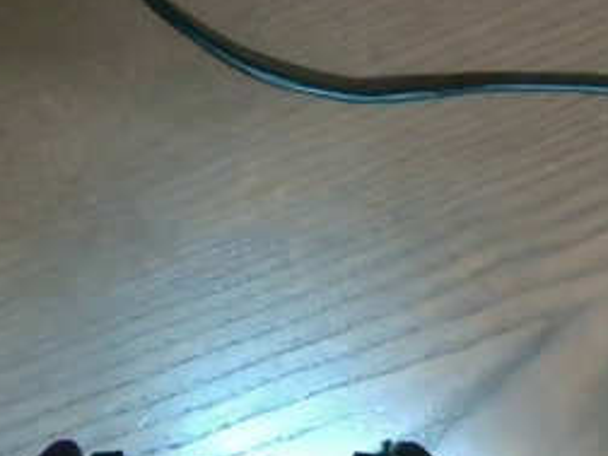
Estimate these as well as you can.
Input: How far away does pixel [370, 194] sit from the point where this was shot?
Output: 258 mm
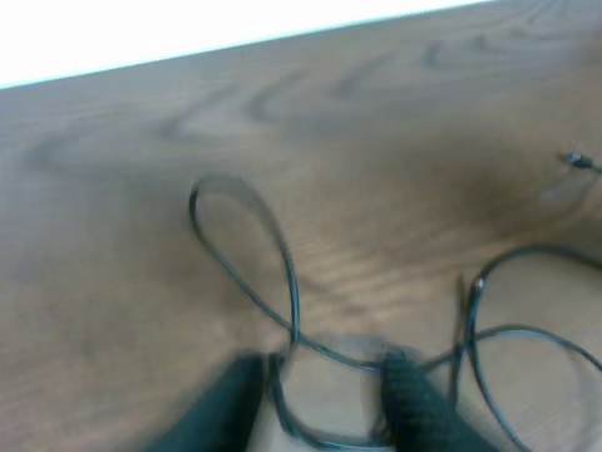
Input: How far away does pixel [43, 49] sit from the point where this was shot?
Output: 393 mm
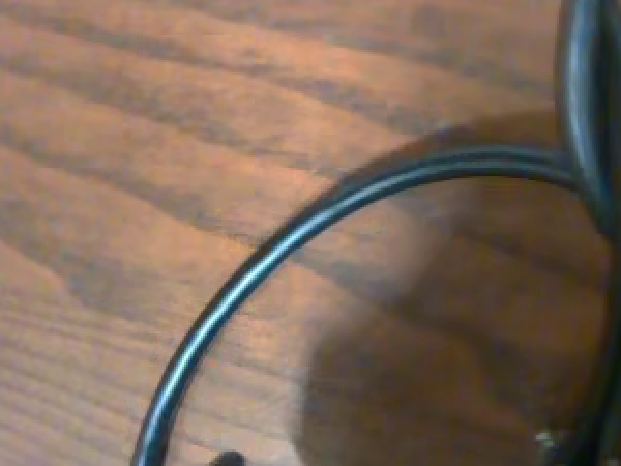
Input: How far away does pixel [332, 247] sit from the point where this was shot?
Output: 108 mm
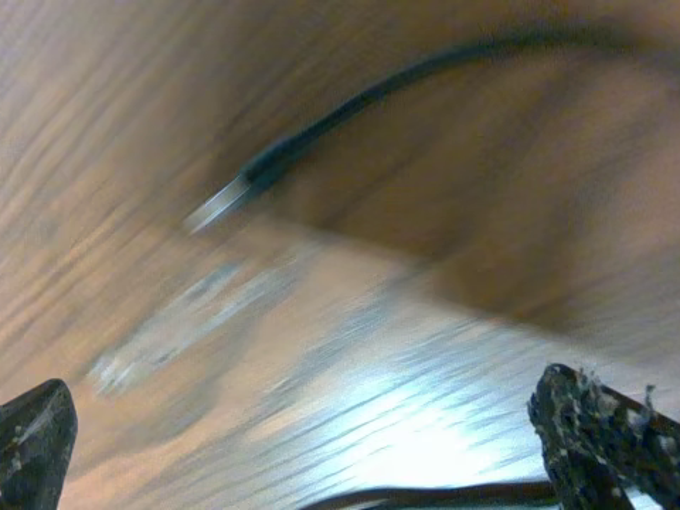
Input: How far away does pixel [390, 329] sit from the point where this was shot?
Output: 132 mm
